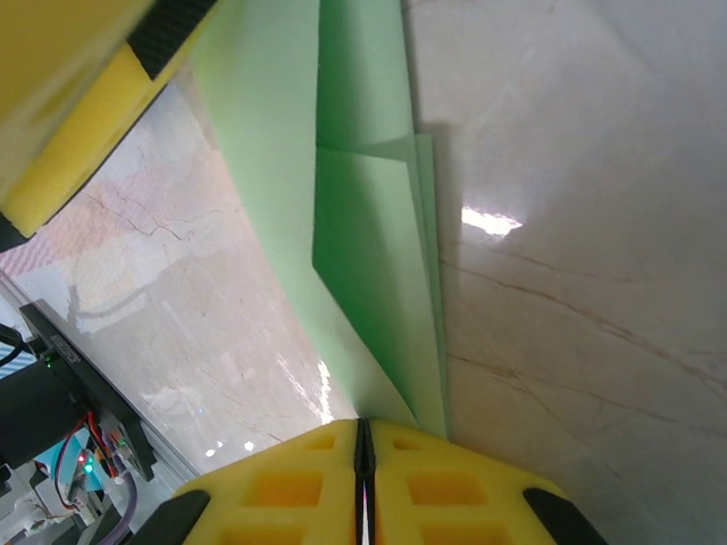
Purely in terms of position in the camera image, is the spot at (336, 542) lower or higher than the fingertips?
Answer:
lower
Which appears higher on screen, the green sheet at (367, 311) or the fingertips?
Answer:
the green sheet at (367, 311)
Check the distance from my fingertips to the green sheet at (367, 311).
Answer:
~33mm
